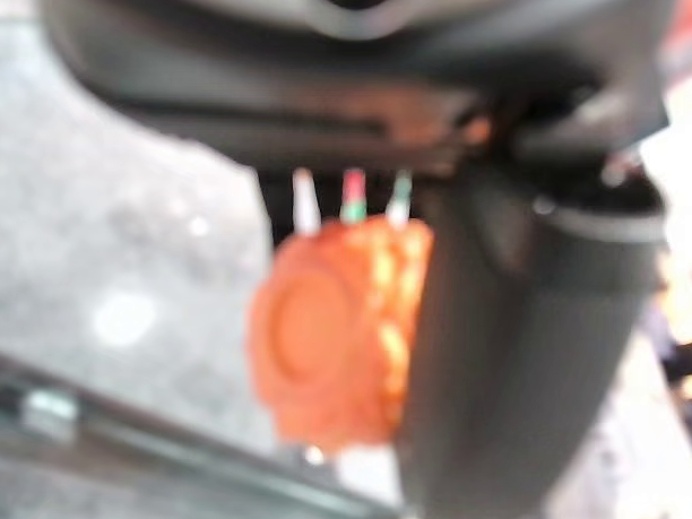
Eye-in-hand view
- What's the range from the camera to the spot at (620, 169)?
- 54 mm
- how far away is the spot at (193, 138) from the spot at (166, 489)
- 241 mm
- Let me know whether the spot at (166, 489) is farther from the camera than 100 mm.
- yes
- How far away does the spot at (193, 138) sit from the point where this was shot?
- 66 mm
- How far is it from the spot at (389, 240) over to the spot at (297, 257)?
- 35 mm
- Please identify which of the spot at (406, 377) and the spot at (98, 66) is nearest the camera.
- the spot at (98, 66)
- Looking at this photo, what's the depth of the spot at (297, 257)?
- 128 mm
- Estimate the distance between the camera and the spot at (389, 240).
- 119 mm
